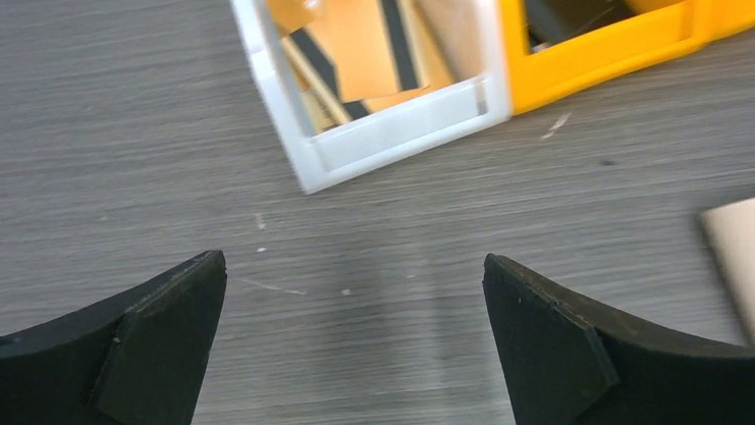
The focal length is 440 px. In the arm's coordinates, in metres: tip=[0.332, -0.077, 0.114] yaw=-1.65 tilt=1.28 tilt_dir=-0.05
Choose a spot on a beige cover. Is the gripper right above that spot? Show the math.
Beige cover: at (750, 225)
Spot straight below the gripper: (370, 314)
Gap right in the picture ≈ 0.190 m
Gap up in the picture ≈ 0.036 m
Picture right, in the arm's axes = (cos(yaw), sin(yaw)) = (cos(-1.65), sin(-1.65)) = (-0.079, -0.997)
Picture up, in the arm's axes = (-sin(yaw), cos(yaw)) = (0.997, -0.079)
Move = gap right × picture right + gap up × picture up = 0.190 × (-0.079, -0.997) + 0.036 × (0.997, -0.079) = (0.021, -0.192) m
New position = tip + move = (0.332, -0.077) + (0.021, -0.192) = (0.353, -0.269) m
Length of the move = √(0.021² + (-0.192)²) = 0.193 m
Lined up (within 0.02 m)? 0.193 ≥ 0.02, so no
